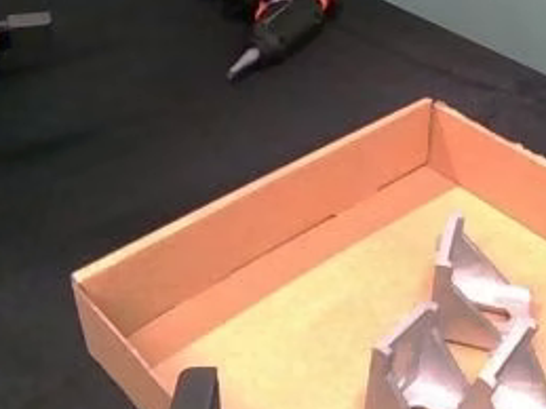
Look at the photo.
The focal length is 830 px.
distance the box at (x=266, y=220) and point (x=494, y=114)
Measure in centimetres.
roughly 17.2 centimetres
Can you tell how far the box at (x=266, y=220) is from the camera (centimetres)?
roughly 37.7 centimetres
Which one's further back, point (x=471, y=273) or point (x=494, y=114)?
point (x=494, y=114)
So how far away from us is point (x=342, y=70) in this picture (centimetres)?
roughly 51.8 centimetres
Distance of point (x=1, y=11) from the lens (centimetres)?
roughly 58.7 centimetres
